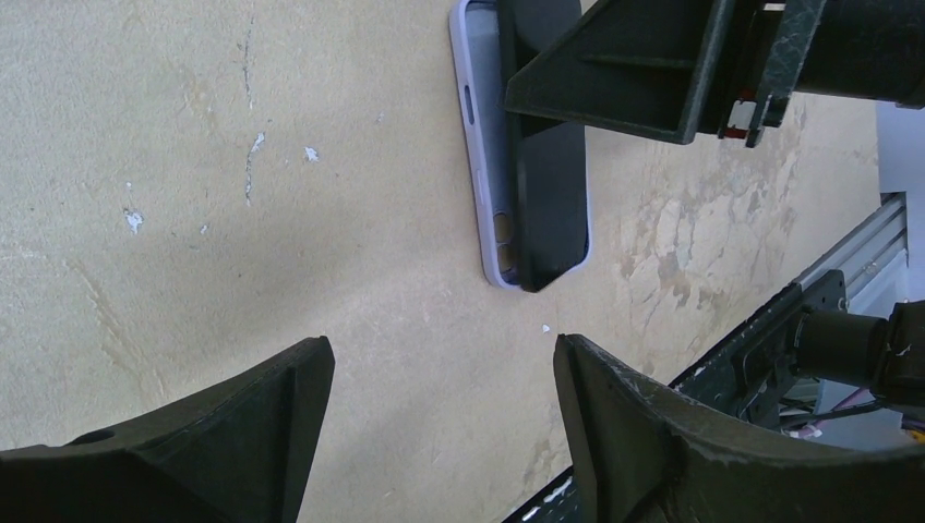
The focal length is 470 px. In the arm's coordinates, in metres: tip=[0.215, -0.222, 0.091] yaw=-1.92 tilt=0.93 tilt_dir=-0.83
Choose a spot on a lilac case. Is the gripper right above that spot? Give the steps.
Lilac case: at (477, 95)
Where the gripper would land: (357, 312)
Offset right in the image: about 0.057 m
Offset up in the image: about 0.107 m
Image right, in the arm's axes = (cos(yaw), sin(yaw)) = (cos(-1.92), sin(-1.92)) = (-0.342, -0.940)
Image up, in the arm's axes = (-sin(yaw), cos(yaw)) = (0.940, -0.342)
Move = offset right * image right + offset up * image up = 0.057 * (-0.342, -0.940) + 0.107 * (0.940, -0.342) = (0.081, -0.090) m
Target = tip + move = (0.215, -0.222) + (0.081, -0.090) = (0.296, -0.312) m
Length of the move = sqrt(0.081^2 + (-0.090)^2) = 0.121 m
Lined up (within 0.02 m)? 0.121 >= 0.02, so no
